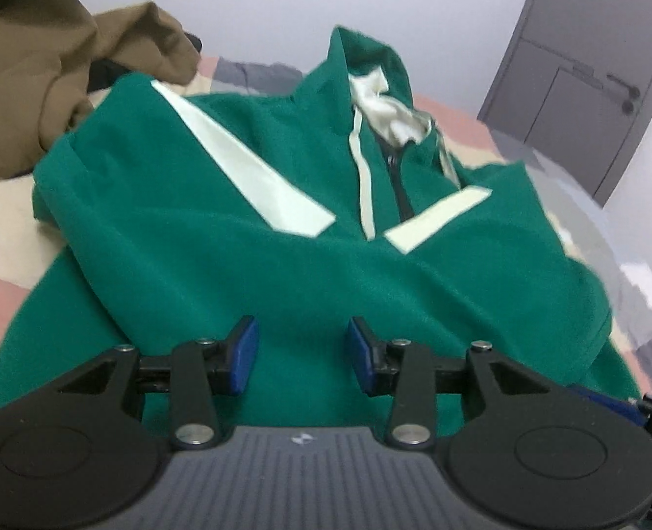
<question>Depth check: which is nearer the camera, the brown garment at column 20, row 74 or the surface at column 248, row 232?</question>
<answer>The surface at column 248, row 232.</answer>
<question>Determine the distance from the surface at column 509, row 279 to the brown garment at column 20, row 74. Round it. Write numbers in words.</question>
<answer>Twenty inches.</answer>
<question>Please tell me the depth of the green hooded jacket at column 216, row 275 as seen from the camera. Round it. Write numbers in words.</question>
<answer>Seven inches.</answer>
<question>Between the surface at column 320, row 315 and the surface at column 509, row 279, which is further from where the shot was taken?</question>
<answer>The surface at column 509, row 279.</answer>
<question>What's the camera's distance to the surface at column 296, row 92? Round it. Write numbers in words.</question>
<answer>Eighteen inches.</answer>
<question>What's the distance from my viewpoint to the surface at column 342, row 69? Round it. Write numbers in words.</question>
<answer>Eighteen inches.</answer>
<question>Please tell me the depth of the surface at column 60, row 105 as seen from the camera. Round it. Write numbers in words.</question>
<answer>Ten inches.</answer>
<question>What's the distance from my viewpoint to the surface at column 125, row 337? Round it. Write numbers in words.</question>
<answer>Six inches.</answer>
